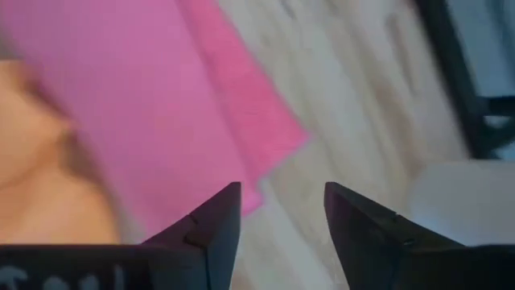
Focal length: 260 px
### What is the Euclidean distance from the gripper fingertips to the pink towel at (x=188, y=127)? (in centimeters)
16.5 centimetres

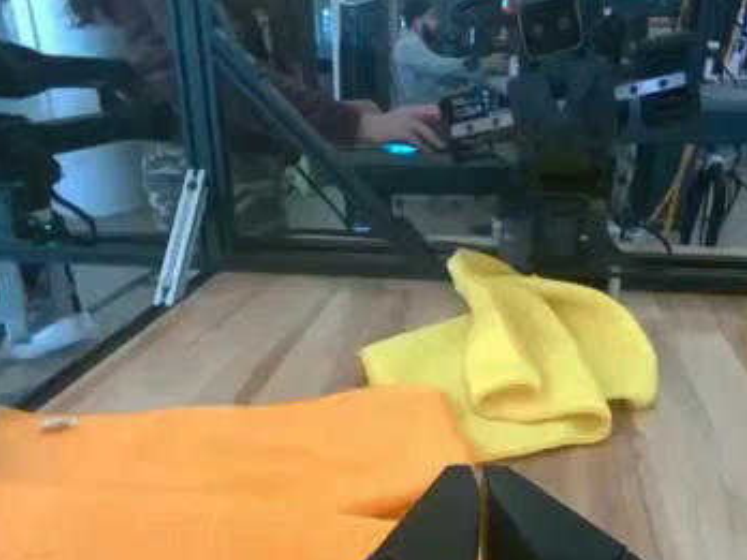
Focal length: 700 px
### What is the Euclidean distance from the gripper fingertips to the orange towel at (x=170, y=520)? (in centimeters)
25.3 centimetres

